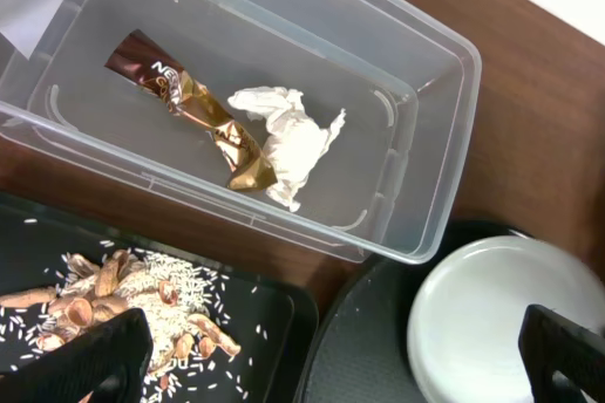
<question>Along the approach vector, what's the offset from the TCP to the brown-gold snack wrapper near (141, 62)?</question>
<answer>Approx. 0.218 metres.</answer>
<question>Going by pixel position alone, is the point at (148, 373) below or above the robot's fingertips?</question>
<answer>Below.</answer>
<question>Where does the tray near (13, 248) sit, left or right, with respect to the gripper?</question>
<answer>left</answer>
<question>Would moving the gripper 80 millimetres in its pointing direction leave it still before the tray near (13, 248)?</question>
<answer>Yes</answer>
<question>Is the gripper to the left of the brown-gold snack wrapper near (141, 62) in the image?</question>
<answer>No</answer>
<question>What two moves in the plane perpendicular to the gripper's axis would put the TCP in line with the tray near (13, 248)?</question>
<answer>Left 0.229 metres / down 0.080 metres.</answer>
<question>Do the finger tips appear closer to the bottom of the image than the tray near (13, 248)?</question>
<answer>Yes.</answer>
